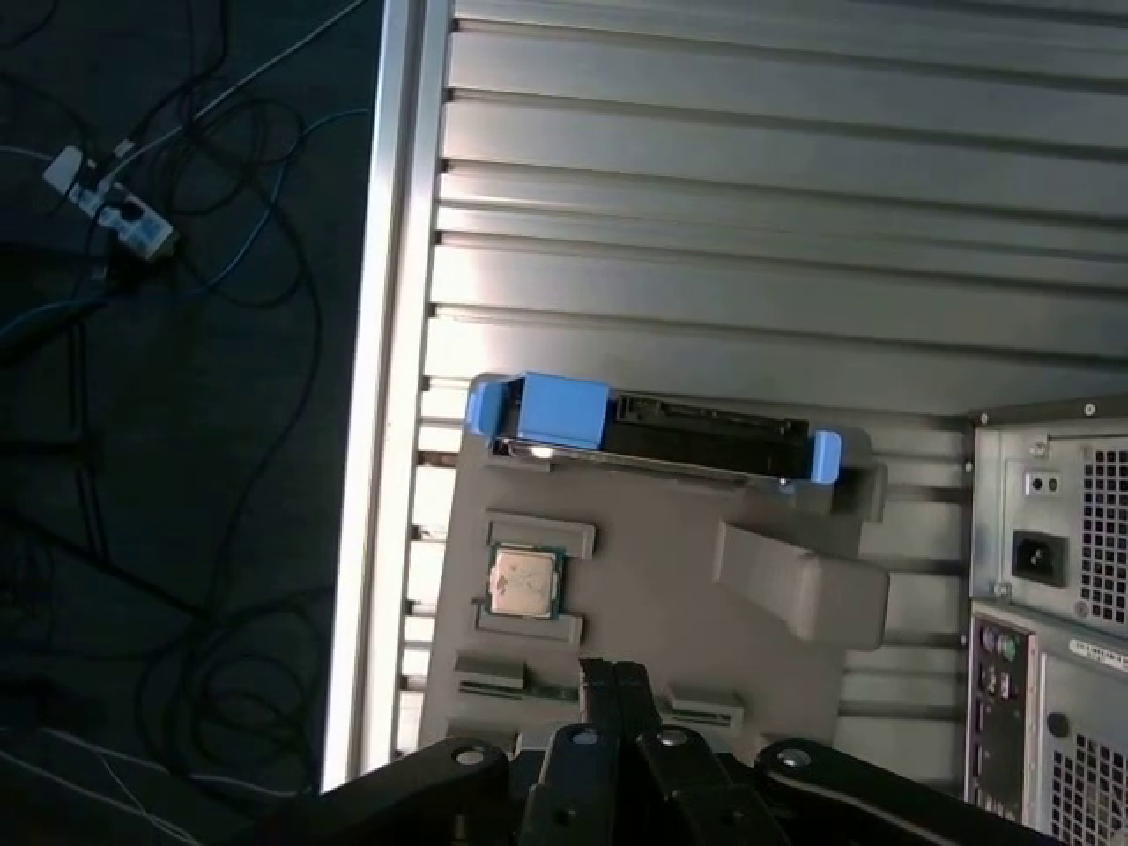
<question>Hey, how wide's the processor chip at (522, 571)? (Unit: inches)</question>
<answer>1.4 inches</answer>
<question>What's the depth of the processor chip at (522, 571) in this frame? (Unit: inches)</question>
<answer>Its depth is about 13.8 inches.</answer>
